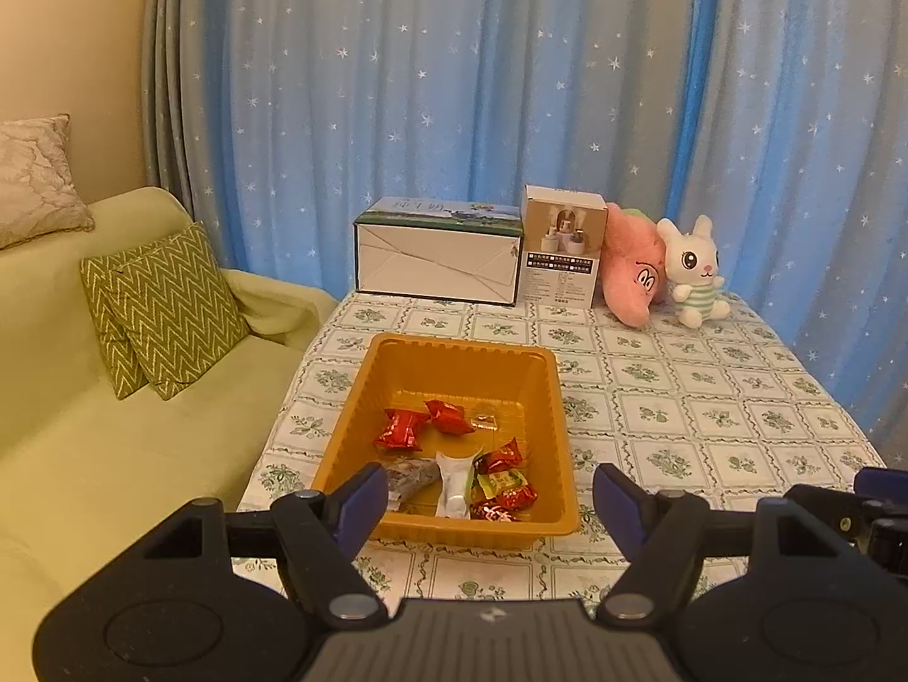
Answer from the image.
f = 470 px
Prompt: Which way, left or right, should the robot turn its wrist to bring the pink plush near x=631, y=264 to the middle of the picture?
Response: right

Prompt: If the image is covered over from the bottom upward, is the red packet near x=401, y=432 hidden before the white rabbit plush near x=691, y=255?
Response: yes

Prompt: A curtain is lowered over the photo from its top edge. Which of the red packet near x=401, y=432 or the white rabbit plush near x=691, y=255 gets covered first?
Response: the white rabbit plush

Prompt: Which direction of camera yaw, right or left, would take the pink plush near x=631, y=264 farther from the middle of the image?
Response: left

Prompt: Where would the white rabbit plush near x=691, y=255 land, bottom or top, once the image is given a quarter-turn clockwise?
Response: bottom

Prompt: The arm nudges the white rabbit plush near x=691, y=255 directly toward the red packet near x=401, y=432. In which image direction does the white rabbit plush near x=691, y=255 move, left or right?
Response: left

